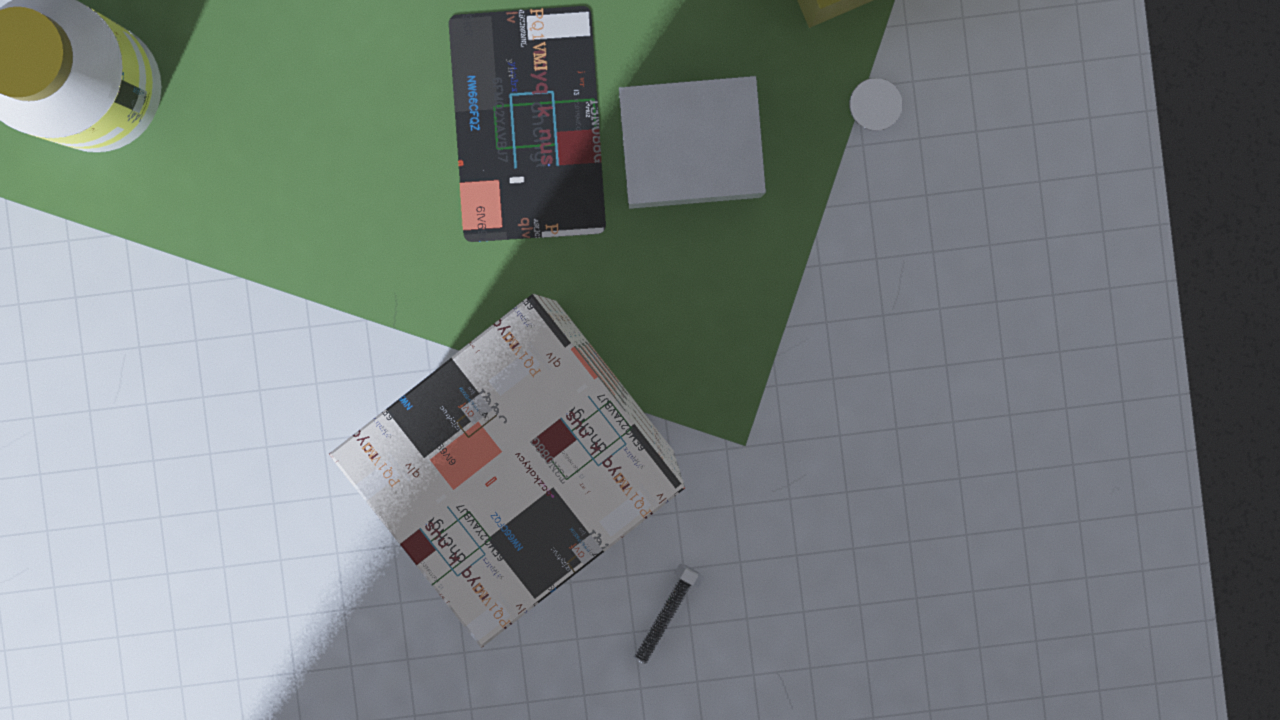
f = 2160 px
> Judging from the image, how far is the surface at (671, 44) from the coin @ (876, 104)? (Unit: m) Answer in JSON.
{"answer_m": 0.081}
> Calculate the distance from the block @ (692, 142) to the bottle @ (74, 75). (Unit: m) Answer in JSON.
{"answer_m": 0.218}
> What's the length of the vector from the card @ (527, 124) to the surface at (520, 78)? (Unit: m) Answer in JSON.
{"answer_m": 0.018}
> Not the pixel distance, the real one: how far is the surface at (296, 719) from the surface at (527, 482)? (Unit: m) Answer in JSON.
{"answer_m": 0.240}
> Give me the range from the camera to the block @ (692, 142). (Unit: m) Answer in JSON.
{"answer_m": 0.786}
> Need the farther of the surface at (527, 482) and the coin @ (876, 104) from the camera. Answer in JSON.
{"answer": "coin @ (876, 104)"}
